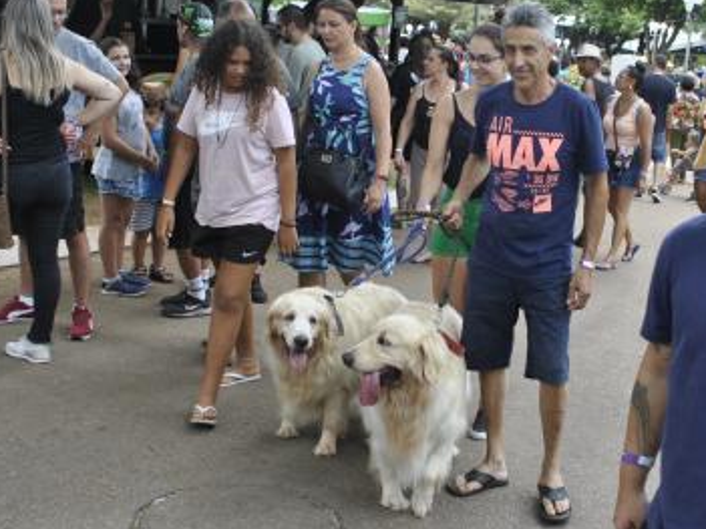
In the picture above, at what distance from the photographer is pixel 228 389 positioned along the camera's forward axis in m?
5.66

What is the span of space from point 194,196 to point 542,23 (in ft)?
10.7

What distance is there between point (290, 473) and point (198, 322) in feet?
7.75

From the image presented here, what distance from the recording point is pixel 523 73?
13.3 ft

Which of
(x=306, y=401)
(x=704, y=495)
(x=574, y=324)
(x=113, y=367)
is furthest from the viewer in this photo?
(x=574, y=324)

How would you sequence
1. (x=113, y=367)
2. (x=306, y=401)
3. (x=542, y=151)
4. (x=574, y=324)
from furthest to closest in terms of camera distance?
(x=574, y=324)
(x=113, y=367)
(x=306, y=401)
(x=542, y=151)

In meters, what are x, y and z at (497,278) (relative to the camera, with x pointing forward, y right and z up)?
(4.21, 0.60, -0.06)

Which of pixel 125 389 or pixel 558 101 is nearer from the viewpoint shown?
pixel 558 101

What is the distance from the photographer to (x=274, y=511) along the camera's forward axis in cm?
425

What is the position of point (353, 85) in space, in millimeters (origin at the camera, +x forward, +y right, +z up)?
(5579, 3, 971)

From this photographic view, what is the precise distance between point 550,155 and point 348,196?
66.0 inches

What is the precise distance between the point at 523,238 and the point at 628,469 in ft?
6.27

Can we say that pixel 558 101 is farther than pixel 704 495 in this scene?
Yes

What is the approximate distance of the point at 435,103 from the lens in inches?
302

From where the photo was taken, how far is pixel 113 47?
7.54 metres

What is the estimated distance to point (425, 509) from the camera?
4.27m

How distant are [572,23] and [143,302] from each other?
41844mm

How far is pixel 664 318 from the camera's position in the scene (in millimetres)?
2211

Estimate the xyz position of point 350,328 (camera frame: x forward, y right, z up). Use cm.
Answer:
(481, 0, -29)

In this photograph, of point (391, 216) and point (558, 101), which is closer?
point (558, 101)

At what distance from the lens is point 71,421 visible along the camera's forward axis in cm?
508

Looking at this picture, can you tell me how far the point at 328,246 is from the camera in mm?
5777

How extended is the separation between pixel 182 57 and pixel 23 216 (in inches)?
100
